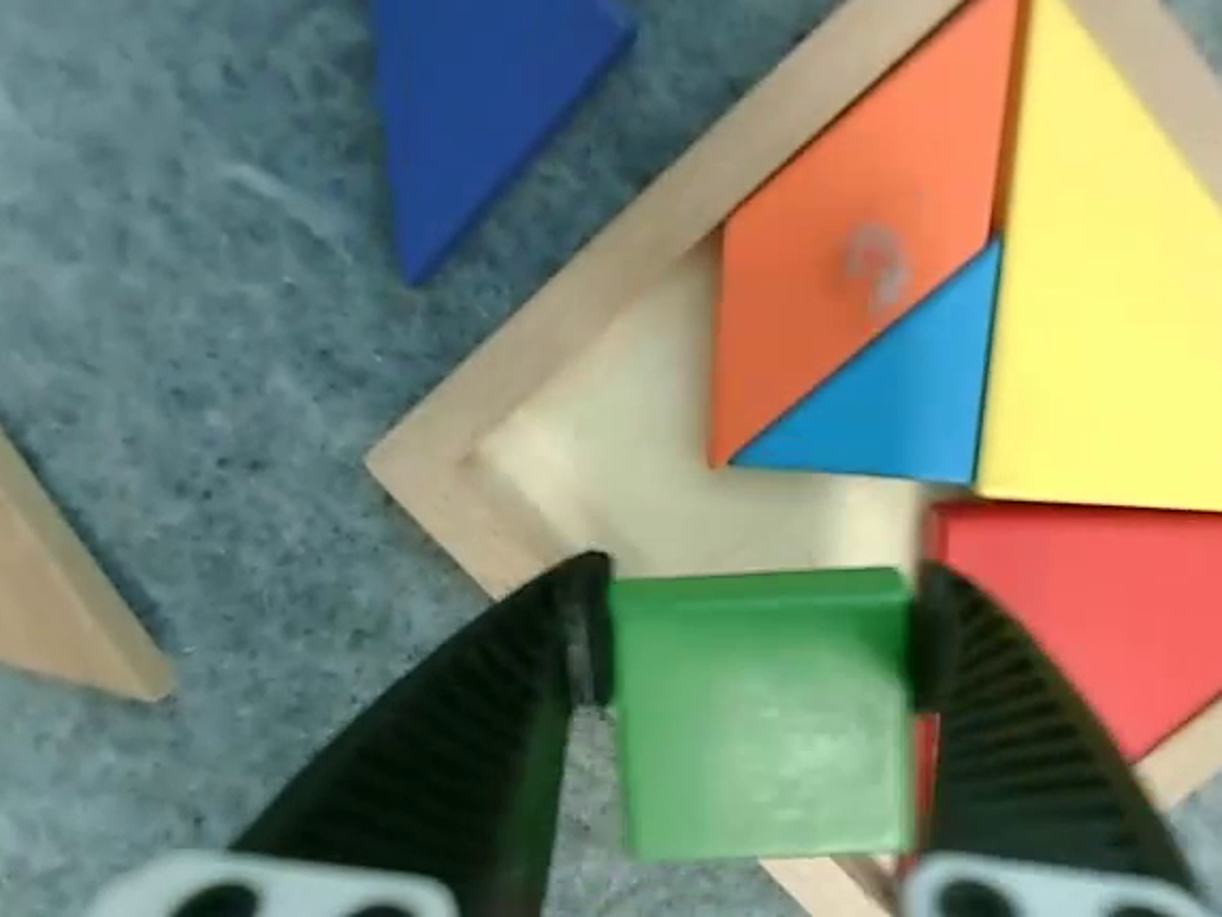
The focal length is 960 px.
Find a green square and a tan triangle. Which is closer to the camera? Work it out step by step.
Green square: at (764, 687), depth ~ 11.2 cm
Tan triangle: at (62, 623), depth ~ 14.4 cm
Comparison: 11.2 < 14.4
Closer to the camera: green square
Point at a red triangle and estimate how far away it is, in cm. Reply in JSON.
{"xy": [1156, 608], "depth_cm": 13.9}
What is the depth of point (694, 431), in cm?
14.3
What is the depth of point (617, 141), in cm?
13.7
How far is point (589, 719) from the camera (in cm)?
15.5
